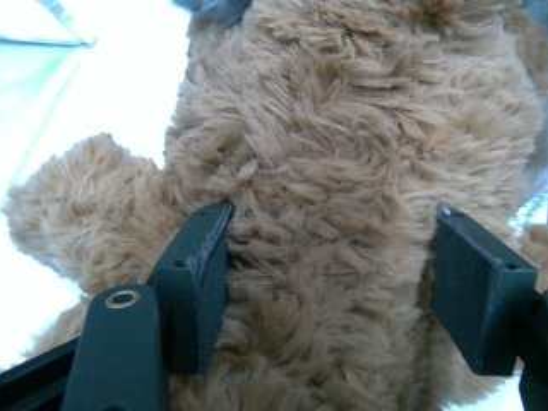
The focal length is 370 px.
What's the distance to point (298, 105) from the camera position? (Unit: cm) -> 10.0 centimeters from the camera.
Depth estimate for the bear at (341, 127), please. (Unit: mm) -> It's about 96 millimeters away.
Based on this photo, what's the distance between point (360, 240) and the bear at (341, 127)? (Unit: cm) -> About 3.0 centimeters.
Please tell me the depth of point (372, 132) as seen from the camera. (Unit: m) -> It's about 0.095 meters away.
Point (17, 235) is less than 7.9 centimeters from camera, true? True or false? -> false
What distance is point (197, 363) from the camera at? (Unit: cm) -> Estimated at 7.5 centimeters.
